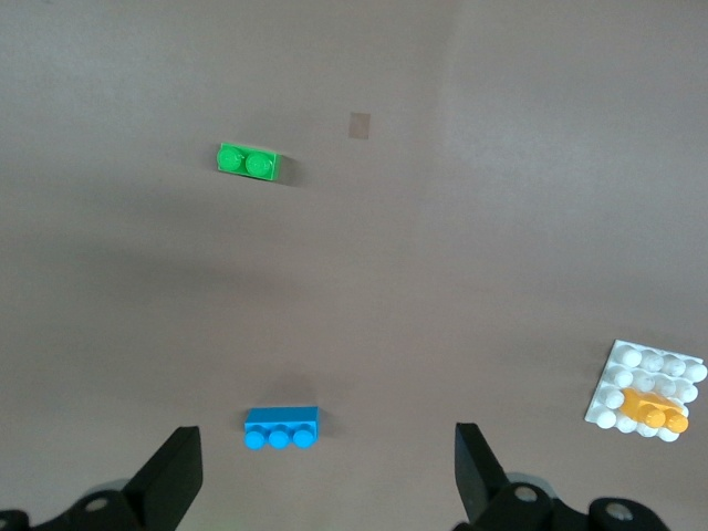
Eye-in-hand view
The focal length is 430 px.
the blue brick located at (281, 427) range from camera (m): 0.575
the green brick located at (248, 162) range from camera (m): 0.480
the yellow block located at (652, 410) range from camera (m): 0.564
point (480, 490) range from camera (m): 0.120
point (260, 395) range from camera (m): 0.600
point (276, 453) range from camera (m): 0.623
